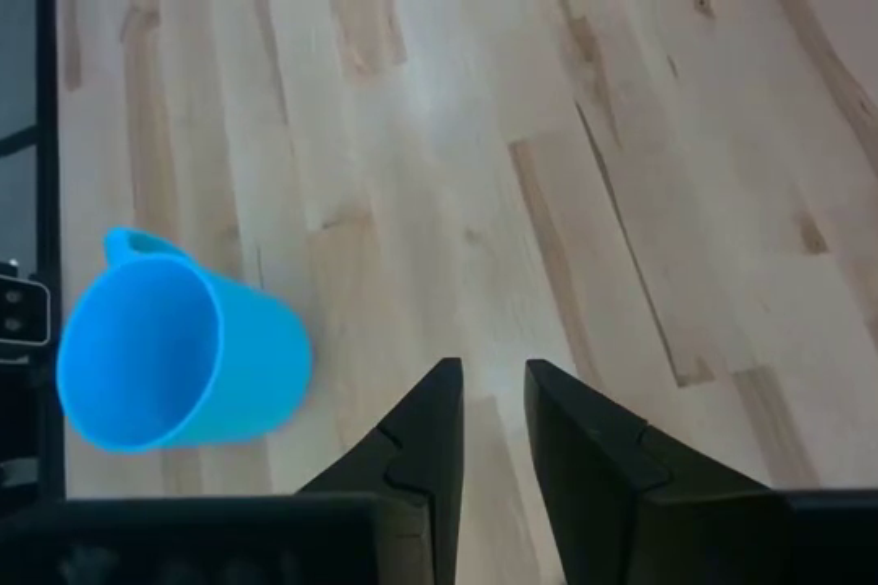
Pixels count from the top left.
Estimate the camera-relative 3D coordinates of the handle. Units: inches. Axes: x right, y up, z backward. -6.3, 1.0, -10.2
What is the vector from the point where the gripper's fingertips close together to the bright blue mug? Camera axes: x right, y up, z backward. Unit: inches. -6.3, -0.7, -7.2
